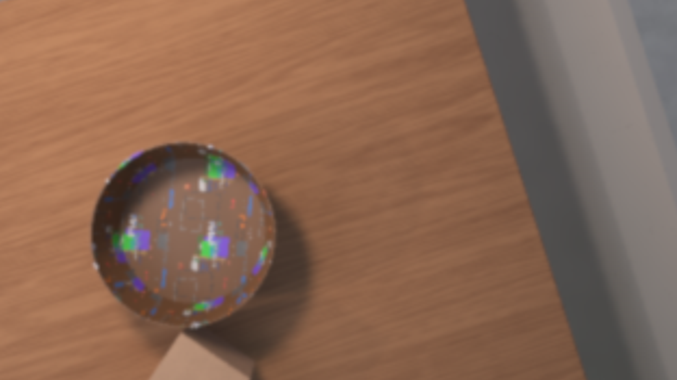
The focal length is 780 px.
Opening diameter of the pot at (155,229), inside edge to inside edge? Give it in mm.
197

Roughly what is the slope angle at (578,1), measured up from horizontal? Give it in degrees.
90

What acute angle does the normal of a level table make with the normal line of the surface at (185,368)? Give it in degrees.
0

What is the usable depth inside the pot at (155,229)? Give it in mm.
88

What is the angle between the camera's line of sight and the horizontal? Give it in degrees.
87

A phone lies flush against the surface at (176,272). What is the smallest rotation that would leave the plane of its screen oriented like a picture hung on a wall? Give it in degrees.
90

